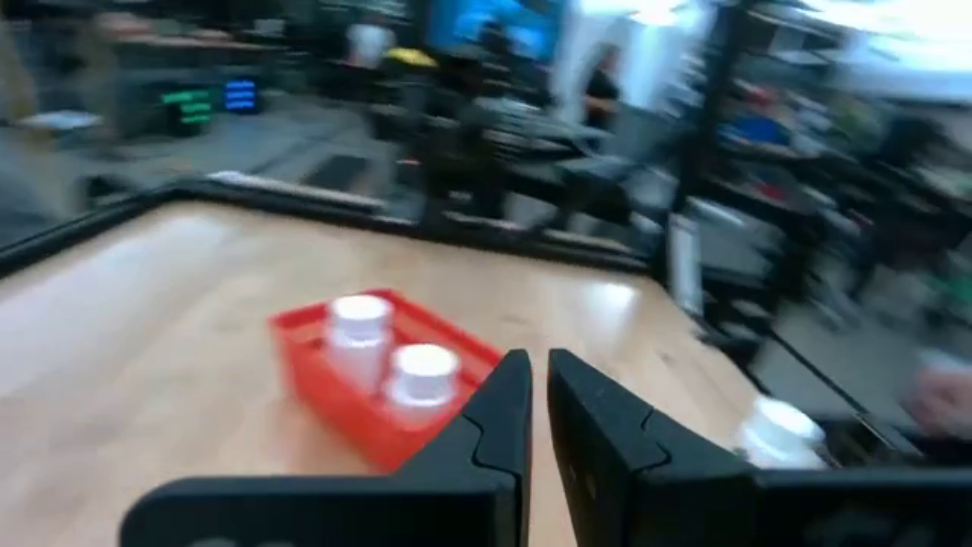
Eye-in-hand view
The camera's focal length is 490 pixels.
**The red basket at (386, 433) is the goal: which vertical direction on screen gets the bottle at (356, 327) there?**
down

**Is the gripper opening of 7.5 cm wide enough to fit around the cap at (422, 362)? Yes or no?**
yes

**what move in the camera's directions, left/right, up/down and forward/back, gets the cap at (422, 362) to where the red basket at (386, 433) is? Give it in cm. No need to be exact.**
left by 2 cm, down by 4 cm, back by 2 cm

